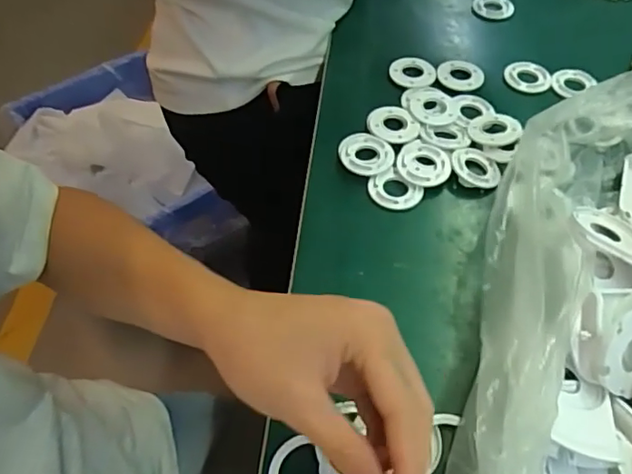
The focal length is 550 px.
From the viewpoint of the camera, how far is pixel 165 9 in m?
0.58

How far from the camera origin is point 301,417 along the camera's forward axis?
0.25 metres

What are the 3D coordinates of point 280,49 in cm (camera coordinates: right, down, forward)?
(-3.6, -18.6, 55.0)

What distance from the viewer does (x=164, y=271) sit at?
1.046ft

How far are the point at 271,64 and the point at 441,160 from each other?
0.676 feet

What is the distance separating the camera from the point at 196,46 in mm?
555

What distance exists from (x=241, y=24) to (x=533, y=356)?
40.1 centimetres

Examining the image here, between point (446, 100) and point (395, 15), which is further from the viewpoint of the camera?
point (395, 15)

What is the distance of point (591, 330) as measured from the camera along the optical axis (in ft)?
1.13

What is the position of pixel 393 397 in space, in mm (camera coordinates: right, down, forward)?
(34, 69, 239)

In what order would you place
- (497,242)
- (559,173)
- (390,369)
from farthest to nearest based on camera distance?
(559,173), (497,242), (390,369)

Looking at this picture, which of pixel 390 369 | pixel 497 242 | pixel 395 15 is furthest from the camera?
pixel 395 15

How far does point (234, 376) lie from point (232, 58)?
0.38 metres

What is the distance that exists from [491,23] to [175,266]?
483 mm

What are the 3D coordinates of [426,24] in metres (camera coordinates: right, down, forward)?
(0.121, -0.234, 0.609)

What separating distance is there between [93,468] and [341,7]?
501 millimetres

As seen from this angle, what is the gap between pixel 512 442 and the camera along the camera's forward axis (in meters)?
0.27

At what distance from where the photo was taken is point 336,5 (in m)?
0.59

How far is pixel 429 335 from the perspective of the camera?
386 mm

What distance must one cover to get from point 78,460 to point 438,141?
39.3cm

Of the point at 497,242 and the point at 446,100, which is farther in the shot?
the point at 446,100

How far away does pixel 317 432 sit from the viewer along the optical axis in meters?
0.25

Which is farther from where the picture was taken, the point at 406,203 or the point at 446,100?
the point at 446,100
